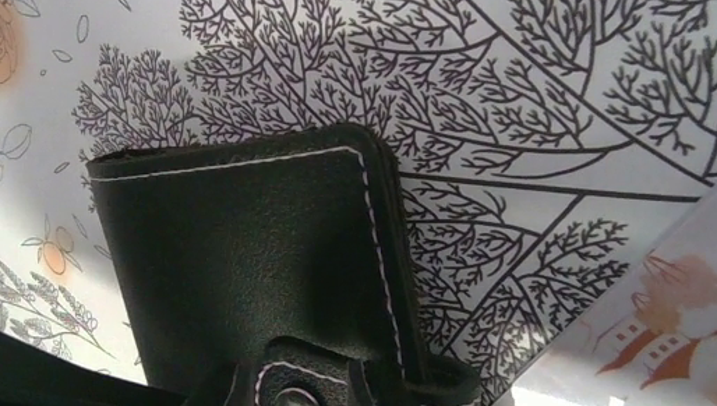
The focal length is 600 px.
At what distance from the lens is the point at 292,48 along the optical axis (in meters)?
0.107

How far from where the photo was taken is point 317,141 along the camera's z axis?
9.4cm

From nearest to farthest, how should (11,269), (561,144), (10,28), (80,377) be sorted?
(561,144), (80,377), (10,28), (11,269)

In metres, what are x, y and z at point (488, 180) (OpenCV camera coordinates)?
(0.020, -0.004, 0.096)

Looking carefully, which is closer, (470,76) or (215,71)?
(470,76)

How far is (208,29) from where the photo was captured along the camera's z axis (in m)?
0.115

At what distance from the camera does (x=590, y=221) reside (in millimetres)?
90

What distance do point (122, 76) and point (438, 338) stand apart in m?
0.090

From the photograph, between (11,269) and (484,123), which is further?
(11,269)

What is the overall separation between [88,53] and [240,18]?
0.051 metres

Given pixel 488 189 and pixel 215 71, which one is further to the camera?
pixel 215 71

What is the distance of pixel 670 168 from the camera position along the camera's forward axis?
0.271ft

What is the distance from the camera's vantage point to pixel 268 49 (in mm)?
109

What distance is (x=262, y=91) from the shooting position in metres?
0.113

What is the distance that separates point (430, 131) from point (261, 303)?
1.69 inches

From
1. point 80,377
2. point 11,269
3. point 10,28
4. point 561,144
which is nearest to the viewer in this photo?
point 561,144

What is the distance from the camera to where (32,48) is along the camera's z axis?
0.148 meters

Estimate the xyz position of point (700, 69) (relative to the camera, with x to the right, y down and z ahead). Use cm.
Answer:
(4.2, -1.6, 7.7)

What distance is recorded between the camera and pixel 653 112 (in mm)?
81

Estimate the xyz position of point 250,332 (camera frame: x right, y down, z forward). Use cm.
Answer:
(-2.1, 2.4, 11.2)

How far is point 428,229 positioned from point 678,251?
0.036m

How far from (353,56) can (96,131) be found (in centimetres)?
7.9
